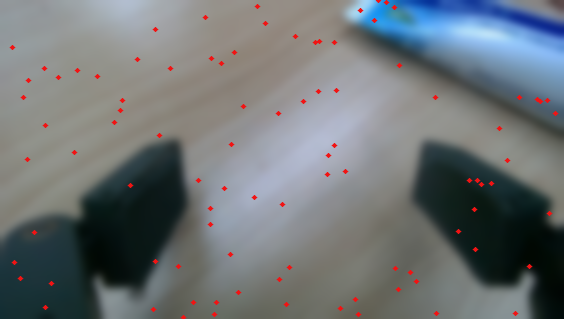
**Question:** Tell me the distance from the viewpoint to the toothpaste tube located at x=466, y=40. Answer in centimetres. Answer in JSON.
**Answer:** {"estimate_cm": 12.5}

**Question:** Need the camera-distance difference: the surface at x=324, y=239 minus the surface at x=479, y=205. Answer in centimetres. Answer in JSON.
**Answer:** {"estimate_cm": 3.7}

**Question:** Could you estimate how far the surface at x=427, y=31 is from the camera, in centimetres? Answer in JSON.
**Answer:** {"estimate_cm": 13.0}

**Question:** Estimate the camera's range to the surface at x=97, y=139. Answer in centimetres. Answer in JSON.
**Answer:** {"estimate_cm": 11.8}

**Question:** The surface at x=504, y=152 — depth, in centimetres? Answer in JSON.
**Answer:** {"estimate_cm": 12.8}

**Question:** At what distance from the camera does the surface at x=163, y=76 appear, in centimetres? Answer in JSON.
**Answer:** {"estimate_cm": 13.3}

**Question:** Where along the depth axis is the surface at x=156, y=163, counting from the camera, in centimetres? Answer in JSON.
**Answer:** {"estimate_cm": 7.9}

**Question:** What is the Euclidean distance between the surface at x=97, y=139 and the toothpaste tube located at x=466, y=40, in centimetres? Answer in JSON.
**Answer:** {"estimate_cm": 16.2}

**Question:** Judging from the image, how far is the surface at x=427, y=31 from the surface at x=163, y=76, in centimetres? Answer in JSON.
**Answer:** {"estimate_cm": 12.3}

